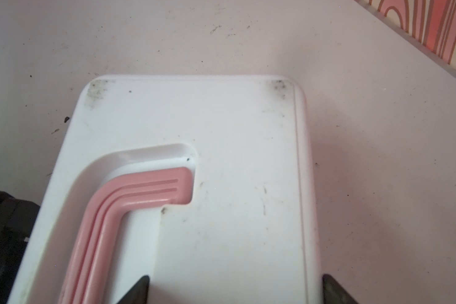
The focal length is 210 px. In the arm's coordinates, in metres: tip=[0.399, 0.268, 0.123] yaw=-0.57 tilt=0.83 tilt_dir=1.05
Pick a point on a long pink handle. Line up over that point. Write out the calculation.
Long pink handle: pixel (146, 189)
Where the gripper would land: (229, 287)
Gap right in the image ≈ -0.040 m
Gap up in the image ≈ 0.041 m
Image right, in the arm's axes = (cos(yaw), sin(yaw)) = (cos(-0.57), sin(-0.57)) = (0.842, -0.540)
Image up, in the arm's axes = (-sin(yaw), cos(yaw)) = (0.540, 0.842)
Move = gap right * image right + gap up * image up = -0.040 * (0.842, -0.540) + 0.041 * (0.540, 0.842) = (-0.012, 0.056) m
New position = tip + move = (0.399, 0.268) + (-0.012, 0.056) = (0.387, 0.324) m
Length of the move = sqrt((-0.012)^2 + 0.056^2) = 0.057 m
Lined up already (within 0.02 m)? 0.057 >= 0.02, so no
